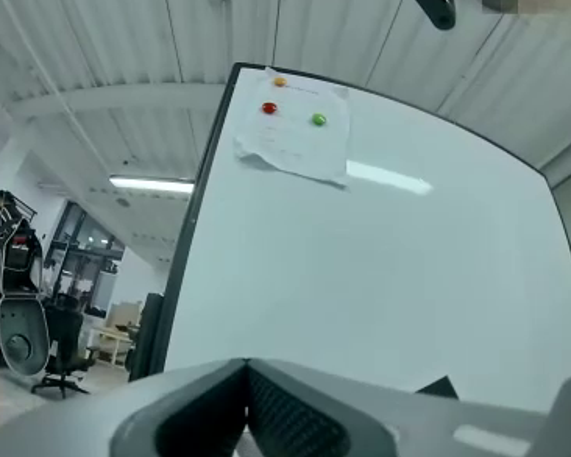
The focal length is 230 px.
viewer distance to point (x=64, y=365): 1.45 m.
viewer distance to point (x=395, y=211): 0.40 m.
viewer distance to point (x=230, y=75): 0.49 m.
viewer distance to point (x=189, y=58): 1.42 m.
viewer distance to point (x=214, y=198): 0.34 m.
